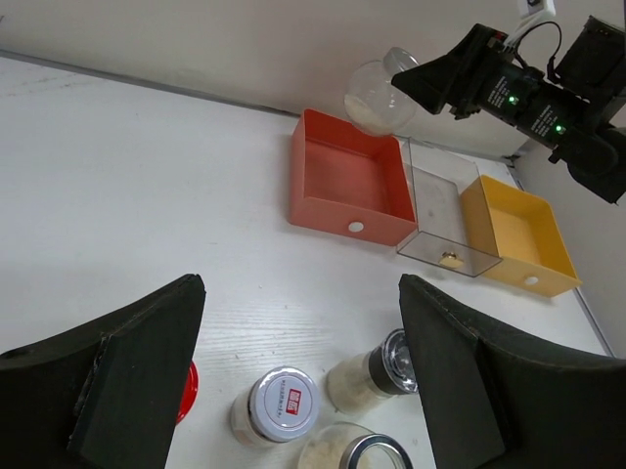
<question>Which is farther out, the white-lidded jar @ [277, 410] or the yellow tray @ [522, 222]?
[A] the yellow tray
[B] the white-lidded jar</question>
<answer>A</answer>
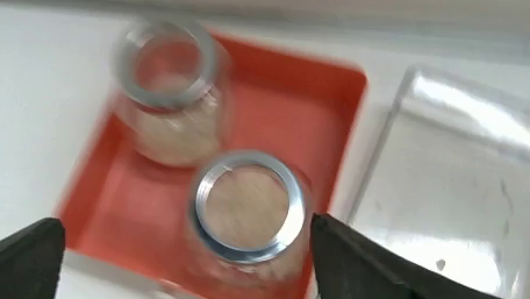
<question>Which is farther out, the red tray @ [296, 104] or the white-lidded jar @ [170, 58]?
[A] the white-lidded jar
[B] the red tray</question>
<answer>B</answer>
